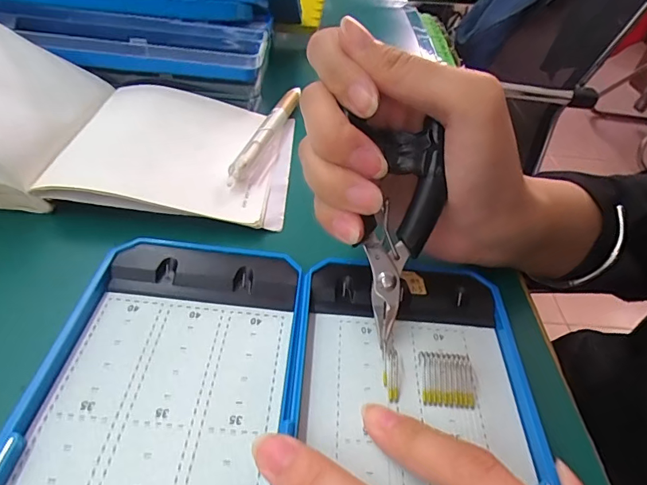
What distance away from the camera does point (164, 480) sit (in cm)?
13.8

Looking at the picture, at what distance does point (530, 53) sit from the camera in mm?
996

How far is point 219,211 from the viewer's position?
0.757ft

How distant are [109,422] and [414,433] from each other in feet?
0.337

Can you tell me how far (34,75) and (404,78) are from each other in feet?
0.774

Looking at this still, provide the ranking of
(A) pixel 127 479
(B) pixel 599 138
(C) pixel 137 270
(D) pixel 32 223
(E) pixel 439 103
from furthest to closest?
(B) pixel 599 138 > (D) pixel 32 223 > (C) pixel 137 270 > (E) pixel 439 103 > (A) pixel 127 479

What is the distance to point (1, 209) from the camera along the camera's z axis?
227mm

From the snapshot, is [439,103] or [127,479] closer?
[127,479]

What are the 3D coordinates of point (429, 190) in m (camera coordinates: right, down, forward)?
(0.043, -0.021, 0.177)

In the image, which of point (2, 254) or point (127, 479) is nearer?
point (127, 479)

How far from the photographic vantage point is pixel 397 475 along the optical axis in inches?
5.74

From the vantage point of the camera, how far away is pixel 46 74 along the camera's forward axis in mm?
280

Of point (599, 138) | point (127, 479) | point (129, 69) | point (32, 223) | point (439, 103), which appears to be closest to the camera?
point (127, 479)

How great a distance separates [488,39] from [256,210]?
35.06 inches

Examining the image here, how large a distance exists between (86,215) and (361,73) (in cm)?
15.9

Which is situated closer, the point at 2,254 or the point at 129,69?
the point at 2,254

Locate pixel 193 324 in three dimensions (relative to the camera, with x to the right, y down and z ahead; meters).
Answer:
(-0.054, 0.034, 0.182)

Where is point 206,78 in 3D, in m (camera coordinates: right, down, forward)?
(-0.084, -0.117, 0.314)

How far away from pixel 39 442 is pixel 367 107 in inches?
6.26

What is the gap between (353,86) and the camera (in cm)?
16.5

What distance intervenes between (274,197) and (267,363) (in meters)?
0.110

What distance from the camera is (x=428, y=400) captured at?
0.542 ft

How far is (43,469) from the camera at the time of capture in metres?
0.137
